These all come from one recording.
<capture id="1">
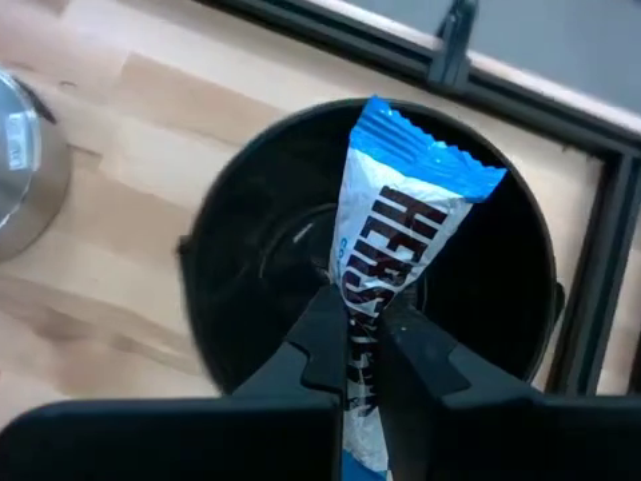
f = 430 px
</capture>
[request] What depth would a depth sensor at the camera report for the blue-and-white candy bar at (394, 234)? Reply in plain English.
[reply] 90 mm from the camera.
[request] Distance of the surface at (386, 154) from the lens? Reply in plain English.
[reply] The camera is 93 mm from the surface at (386, 154).
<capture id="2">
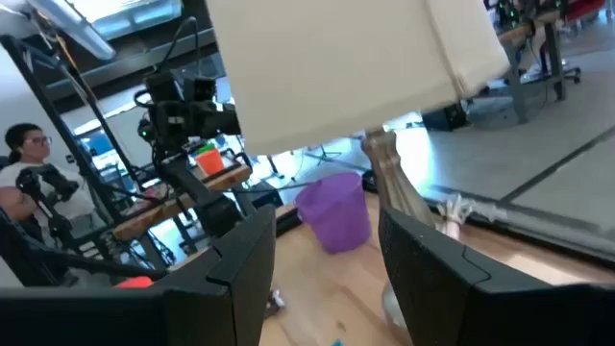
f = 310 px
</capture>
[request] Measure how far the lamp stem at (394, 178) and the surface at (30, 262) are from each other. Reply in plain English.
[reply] Close to 710 mm.
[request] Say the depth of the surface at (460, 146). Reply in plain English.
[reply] 3070 mm or so.
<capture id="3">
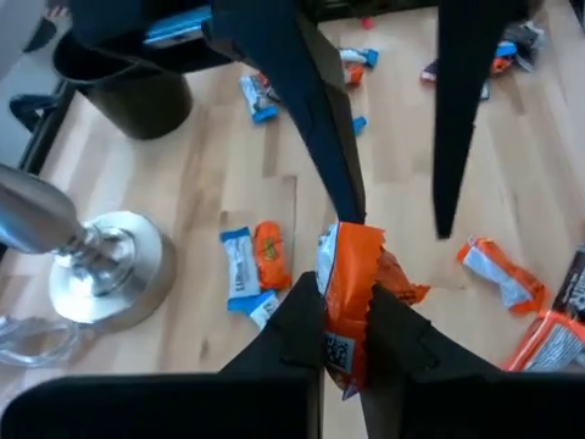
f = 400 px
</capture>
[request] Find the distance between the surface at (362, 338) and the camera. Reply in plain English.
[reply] Looks like 87 mm.
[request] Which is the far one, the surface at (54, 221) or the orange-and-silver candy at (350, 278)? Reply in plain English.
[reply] Probably the surface at (54, 221).
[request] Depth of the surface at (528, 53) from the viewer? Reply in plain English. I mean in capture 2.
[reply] Close to 2990 mm.
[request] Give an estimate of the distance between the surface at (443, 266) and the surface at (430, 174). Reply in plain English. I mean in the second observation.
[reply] 2951 mm
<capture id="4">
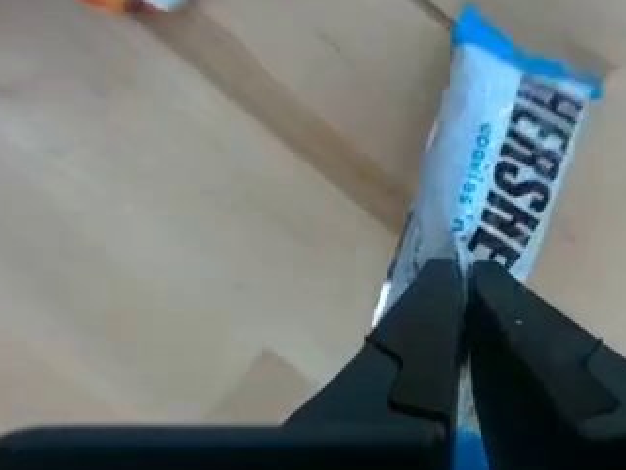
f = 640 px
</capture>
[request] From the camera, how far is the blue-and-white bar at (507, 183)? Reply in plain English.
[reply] Around 114 mm.
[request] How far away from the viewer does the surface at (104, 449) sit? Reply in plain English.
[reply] 38 mm.
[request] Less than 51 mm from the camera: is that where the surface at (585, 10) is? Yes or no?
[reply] no
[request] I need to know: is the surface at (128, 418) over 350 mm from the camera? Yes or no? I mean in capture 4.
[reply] no
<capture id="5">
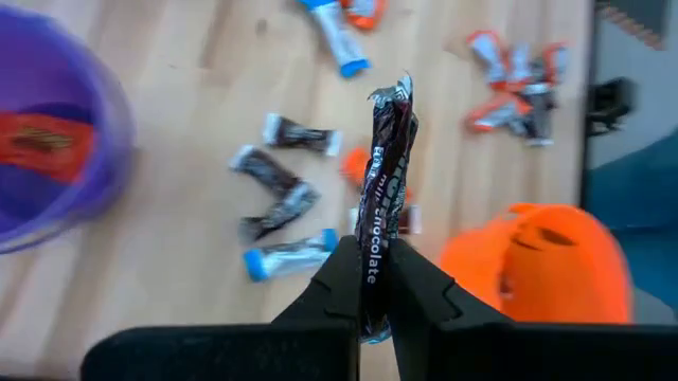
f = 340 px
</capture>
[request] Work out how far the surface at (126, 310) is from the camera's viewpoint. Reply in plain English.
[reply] Roughly 299 mm.
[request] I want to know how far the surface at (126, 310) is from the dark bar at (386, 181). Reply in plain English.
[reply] My estimate is 307 mm.
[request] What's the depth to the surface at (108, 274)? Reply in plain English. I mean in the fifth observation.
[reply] Close to 298 mm.
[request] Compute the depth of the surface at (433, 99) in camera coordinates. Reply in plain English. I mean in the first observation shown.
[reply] Depth: 305 mm.
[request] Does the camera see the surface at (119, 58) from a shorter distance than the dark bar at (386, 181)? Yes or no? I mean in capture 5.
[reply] no
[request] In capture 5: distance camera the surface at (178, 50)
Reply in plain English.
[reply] Its depth is about 339 mm.
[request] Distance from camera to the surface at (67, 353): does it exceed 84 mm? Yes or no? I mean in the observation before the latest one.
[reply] yes
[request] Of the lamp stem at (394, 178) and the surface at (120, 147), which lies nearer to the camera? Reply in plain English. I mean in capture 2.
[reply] It's the lamp stem at (394, 178).
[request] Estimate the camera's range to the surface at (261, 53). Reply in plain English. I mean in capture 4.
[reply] About 147 mm.
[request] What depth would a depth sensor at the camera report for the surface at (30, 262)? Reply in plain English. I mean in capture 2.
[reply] Estimated at 604 mm.
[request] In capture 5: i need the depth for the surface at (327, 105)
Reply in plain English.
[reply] Maybe 376 mm.
